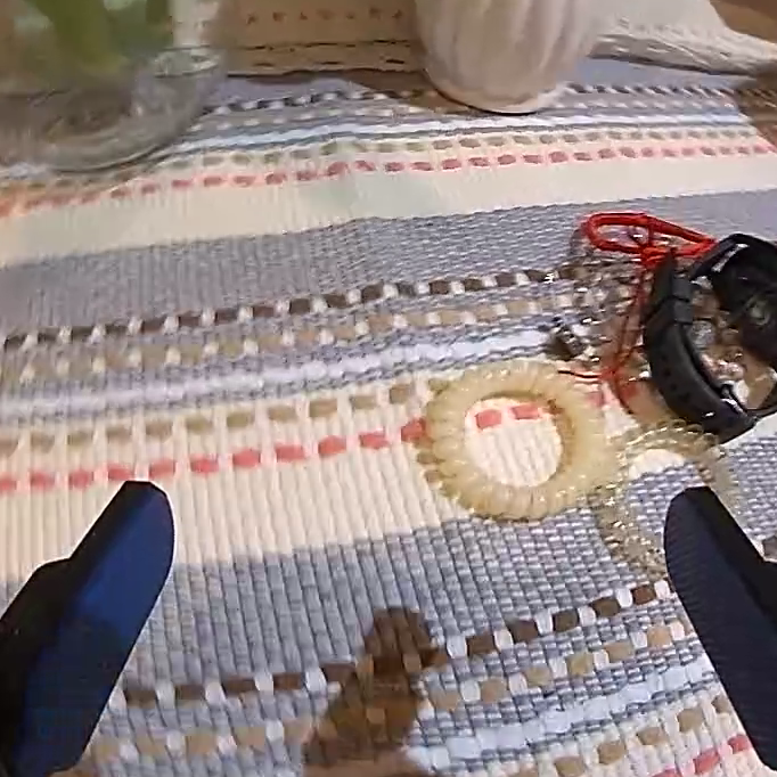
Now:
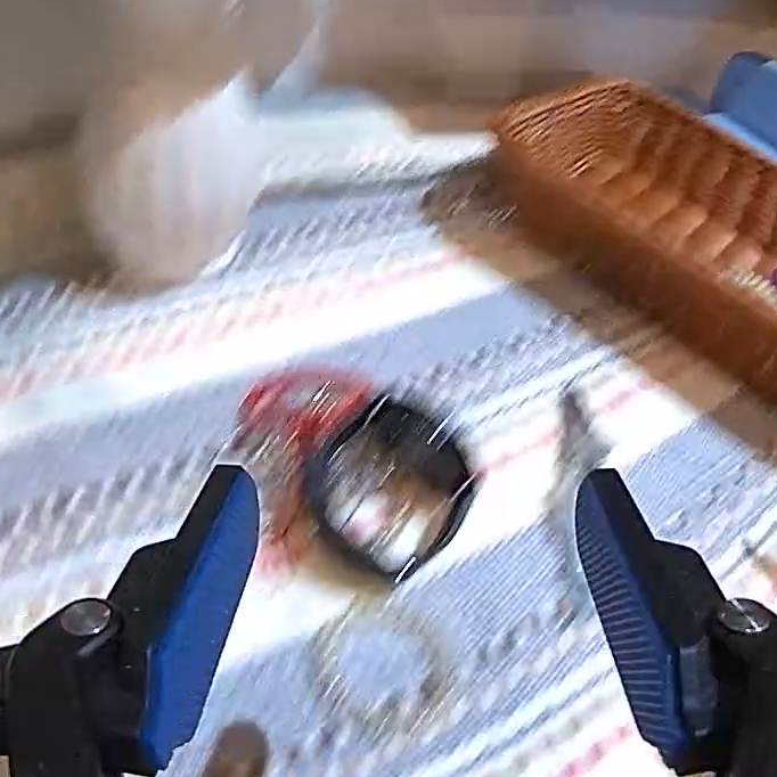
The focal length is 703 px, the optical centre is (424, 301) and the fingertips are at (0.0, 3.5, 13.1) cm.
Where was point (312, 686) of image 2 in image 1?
[601, 548]
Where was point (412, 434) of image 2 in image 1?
[765, 285]
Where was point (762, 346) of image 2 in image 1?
out of view
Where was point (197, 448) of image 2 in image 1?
[522, 269]
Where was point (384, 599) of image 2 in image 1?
[709, 456]
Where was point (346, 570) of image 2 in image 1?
[671, 421]
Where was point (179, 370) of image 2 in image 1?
[505, 189]
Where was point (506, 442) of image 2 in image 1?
out of view
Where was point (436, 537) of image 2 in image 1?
[765, 401]
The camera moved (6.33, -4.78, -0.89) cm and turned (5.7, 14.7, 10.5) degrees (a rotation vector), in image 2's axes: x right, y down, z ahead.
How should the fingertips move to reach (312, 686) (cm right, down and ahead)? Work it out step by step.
Match in image 1: (601, 548)
Lens distortion: too large to triangulate
Depth by eye ≈ 21.1 cm
Right of the camera ≈ -3.8 cm
Down from the camera ≈ 13.1 cm
Offset = (right, down, depth) − fingertips = (-3.8, 13.1, 21.1) − (0.0, 3.5, 13.1) = (-3.8, 9.6, 8.0) cm
Between the fingers? no
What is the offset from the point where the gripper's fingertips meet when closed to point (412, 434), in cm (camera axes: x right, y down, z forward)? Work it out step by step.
Match in image 1: (765, 285)
Lens distortion: too large to triangulate
Depth by eye ≈ 26.7 cm
Right of the camera = (x − centre x) × depth / focal length = (412 − 424) × 26.7 / 703 = -0.5 cm
Down from the camera = (y − centre y) × depth / focal length = (434 − 301) × 26.7 / 703 = 5.1 cm
Offset = (right, down, depth) − fingertips = (-0.5, 5.1, 26.7) − (0.0, 3.5, 13.1) = (-0.5, 1.6, 13.6) cm
Between the fingers? no
